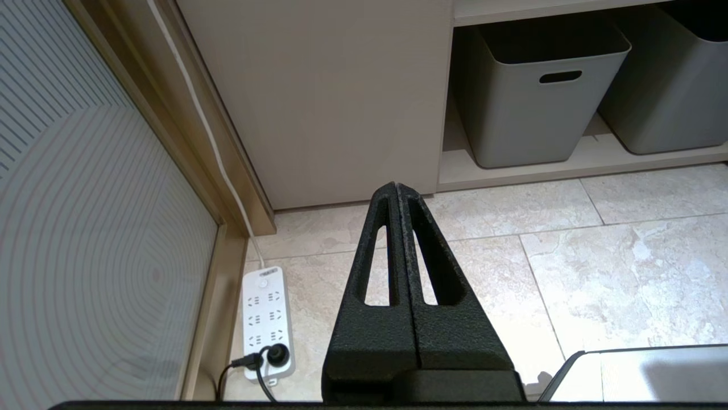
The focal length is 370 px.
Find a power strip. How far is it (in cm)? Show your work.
Location: (266, 315)
Opposite edges: (260, 269), (272, 385)
Size in the image = √((272 − 260)² + (385 − 269)²) = 117 px
True size ≈ 24.2 cm
Distance = focal length × true size ÷ size in the image = 370 × 24.2 ÷ 117 = 76.5 cm
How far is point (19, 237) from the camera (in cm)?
35.7
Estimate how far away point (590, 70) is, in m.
0.704
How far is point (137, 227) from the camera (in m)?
0.535
